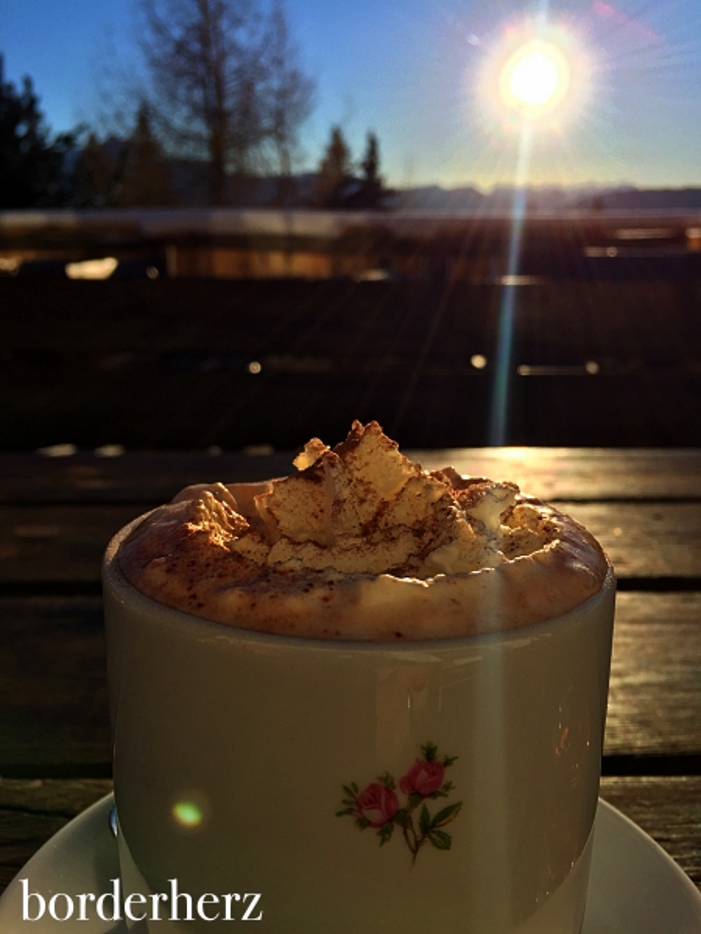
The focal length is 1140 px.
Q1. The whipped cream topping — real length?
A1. 3.3in

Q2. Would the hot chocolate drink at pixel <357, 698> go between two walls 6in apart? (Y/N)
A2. Y

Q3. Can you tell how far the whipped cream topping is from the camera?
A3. 7.9in

